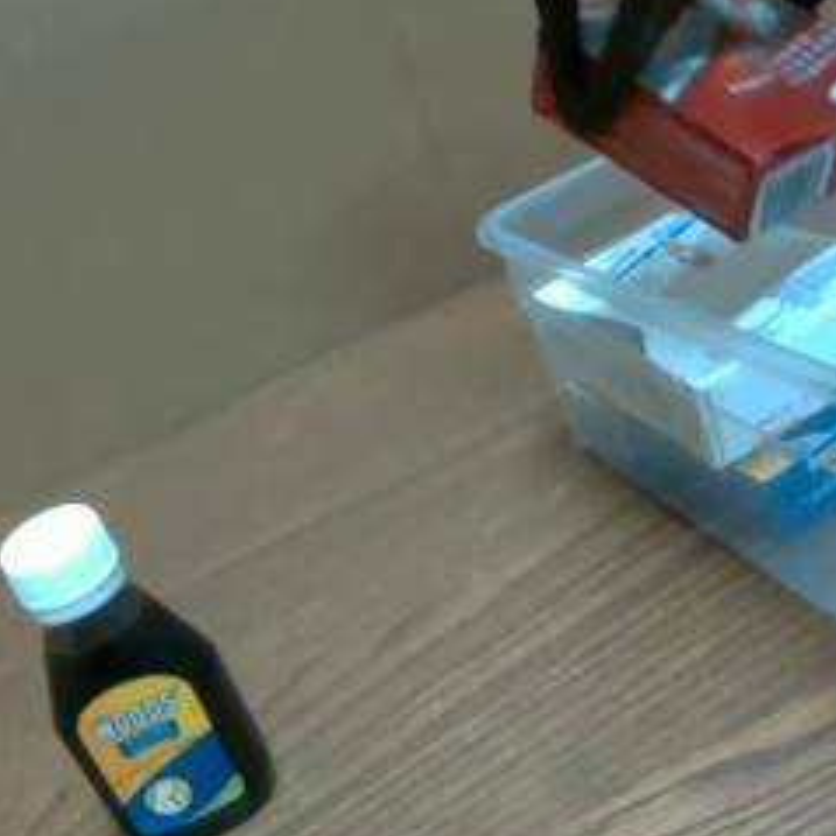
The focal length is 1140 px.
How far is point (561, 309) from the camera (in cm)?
40.1
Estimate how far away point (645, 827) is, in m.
0.296
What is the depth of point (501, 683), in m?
0.361
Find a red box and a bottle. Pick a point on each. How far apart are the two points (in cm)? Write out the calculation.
Red box: pixel (788, 117), depth ≈ 30.5 cm
Bottle: pixel (148, 711), depth ≈ 32.3 cm
Difference across the image ≈ 24.0 cm
Depth difference = 32.3 - 30.5 = 1.8 cm
Distance = √(difference across the image² + depth difference²) = √(24.0² + 1.8²) = 24.1 cm
